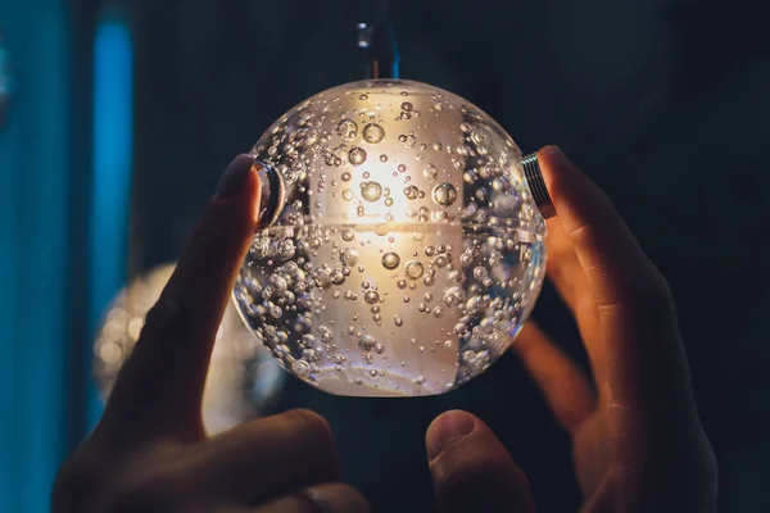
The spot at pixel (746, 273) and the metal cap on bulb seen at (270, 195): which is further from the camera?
The spot at pixel (746, 273).

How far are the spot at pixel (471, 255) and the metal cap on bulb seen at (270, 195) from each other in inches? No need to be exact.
3 inches.

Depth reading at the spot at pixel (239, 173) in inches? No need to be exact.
14 inches.

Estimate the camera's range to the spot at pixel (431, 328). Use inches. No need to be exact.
13 inches.

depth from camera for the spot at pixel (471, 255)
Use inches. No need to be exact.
13 inches.

